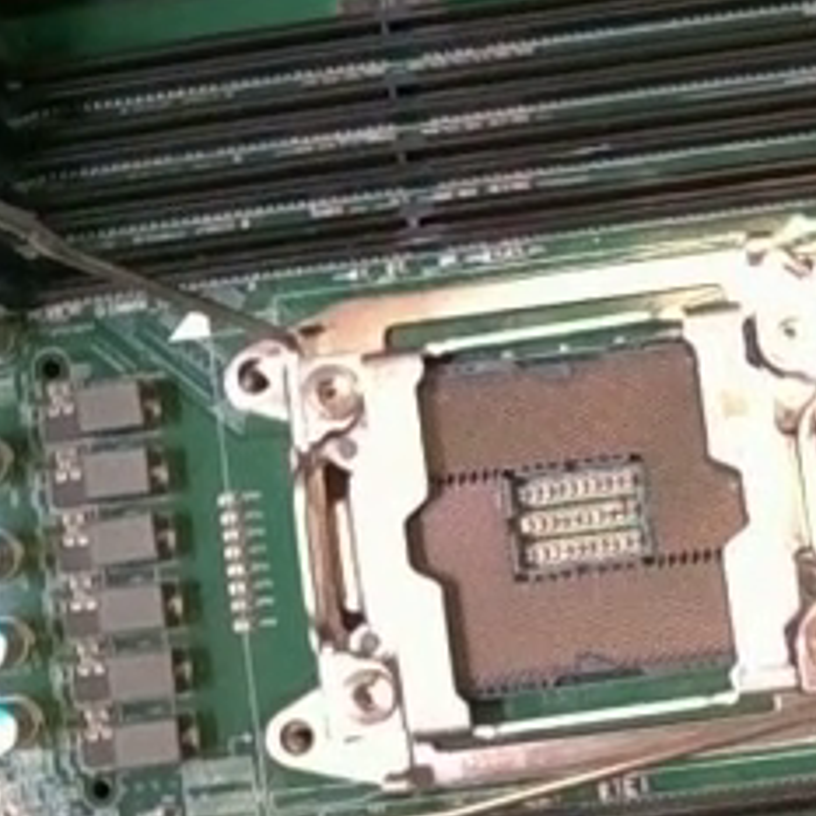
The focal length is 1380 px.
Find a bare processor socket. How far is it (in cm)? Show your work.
Pixel: (579, 502)
Edges: (549, 276), (610, 769)
Size in pixels = sqrt((610 - 549)**2 + (769 - 276)**2) = 497 px
Physical size ~ 7.6 cm
Depth = focal length * physical size / size in pixels = 1380 * 7.6 / 497 = 21.1 cm
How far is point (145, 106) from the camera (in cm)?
21.5
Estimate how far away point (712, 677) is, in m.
0.209
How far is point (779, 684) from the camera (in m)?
0.205
